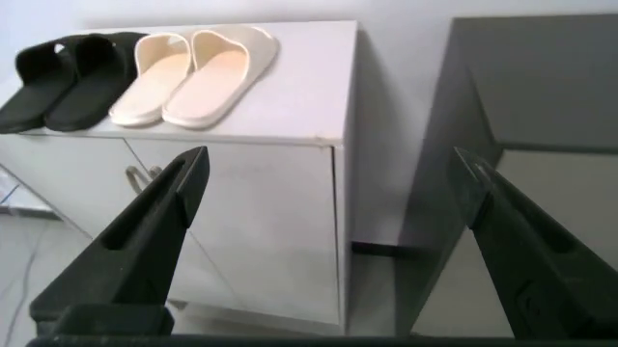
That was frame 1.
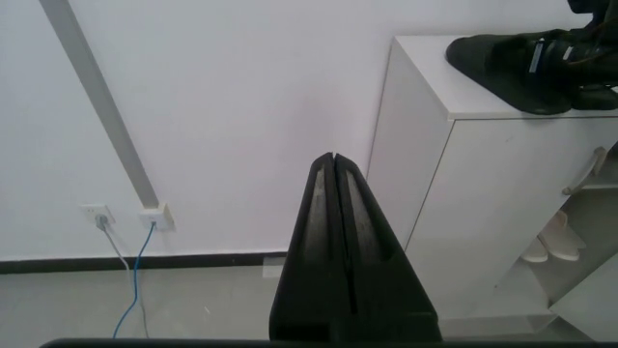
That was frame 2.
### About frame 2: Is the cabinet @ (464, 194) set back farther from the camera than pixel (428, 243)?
no

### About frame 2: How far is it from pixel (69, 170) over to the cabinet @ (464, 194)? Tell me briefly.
Roughly 744 mm.

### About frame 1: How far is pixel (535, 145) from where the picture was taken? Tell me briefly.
Somewhere near 305 mm.

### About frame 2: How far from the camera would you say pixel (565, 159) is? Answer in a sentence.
The camera is 385 mm from pixel (565, 159).

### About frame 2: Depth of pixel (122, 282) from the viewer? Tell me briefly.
873 mm, roughly.

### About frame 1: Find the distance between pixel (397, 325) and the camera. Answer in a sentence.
The depth is 882 mm.

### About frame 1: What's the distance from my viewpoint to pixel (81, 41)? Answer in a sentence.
The depth is 454 mm.

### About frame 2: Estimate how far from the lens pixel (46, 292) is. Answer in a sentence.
Its depth is about 851 mm.

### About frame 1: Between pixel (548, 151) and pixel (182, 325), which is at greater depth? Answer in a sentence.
That's pixel (182, 325).

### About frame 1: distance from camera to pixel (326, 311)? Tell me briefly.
Depth: 758 mm.

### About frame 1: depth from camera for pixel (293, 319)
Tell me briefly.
Depth: 850 mm.

